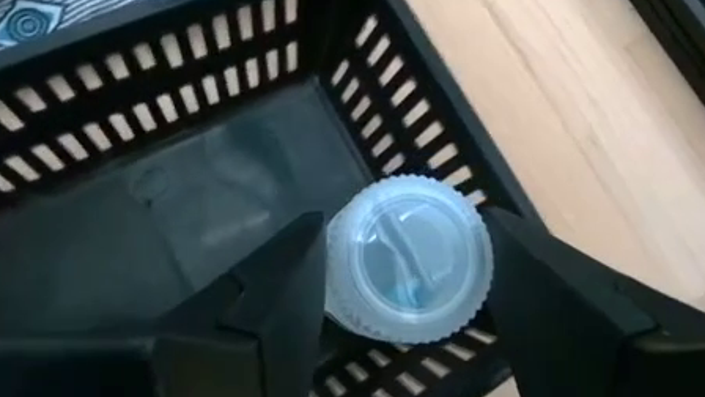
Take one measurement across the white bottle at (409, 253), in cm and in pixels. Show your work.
Actual span: about 3.2 cm
Edge pixels: (409, 175), (409, 344)
Apparent span = 344 - 175 = 169 px
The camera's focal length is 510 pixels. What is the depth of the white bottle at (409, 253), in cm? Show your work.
Distance from the camera = focal length * actual span / apparent span = 510 * 3.2 / 169 = 9.7 cm
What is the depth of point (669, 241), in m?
0.184
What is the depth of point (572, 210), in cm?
18.1
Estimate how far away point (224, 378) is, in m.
0.047
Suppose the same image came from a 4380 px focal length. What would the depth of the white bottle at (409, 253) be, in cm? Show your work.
Distance from the camera = focal length * actual span / apparent span = 4380 * 3.2 / 169 = 82.9 cm
